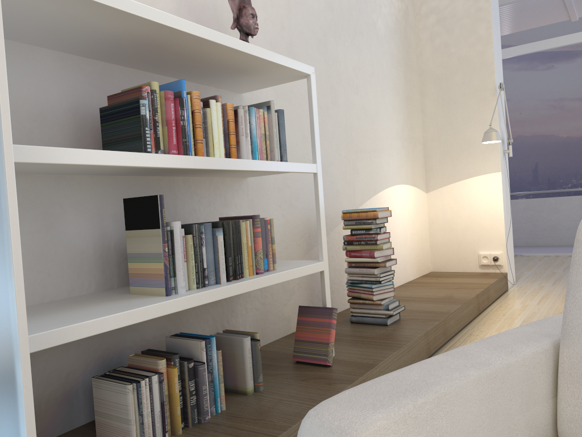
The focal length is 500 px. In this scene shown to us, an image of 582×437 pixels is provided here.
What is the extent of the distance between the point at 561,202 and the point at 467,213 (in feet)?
12.2

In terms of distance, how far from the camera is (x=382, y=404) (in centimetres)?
80

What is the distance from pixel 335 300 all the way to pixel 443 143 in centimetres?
229

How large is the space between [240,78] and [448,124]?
305 centimetres

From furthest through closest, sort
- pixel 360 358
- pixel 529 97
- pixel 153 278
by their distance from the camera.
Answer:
1. pixel 529 97
2. pixel 360 358
3. pixel 153 278

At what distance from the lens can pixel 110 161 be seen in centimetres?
144

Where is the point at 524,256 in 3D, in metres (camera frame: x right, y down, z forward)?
(3.21, 0.53, 6.91)

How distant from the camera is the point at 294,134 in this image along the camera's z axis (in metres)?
3.07

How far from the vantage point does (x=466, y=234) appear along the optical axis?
15.8ft

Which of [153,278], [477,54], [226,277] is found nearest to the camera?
[153,278]

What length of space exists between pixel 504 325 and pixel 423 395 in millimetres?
2889

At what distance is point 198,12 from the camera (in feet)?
7.97

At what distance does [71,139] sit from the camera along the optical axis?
1844mm

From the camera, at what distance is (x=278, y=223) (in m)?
2.90

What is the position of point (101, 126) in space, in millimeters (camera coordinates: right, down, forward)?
(-642, -311, 1708)

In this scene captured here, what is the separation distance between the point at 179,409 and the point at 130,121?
3.17ft

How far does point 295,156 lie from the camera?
10.1 feet

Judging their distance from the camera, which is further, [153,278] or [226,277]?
[226,277]

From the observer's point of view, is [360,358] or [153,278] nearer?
[153,278]

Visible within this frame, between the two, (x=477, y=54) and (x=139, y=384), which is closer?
(x=139, y=384)

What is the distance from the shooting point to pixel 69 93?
6.05 ft

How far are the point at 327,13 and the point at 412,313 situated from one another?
211cm

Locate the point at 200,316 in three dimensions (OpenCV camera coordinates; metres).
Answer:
(-0.42, 0.46, 2.35)
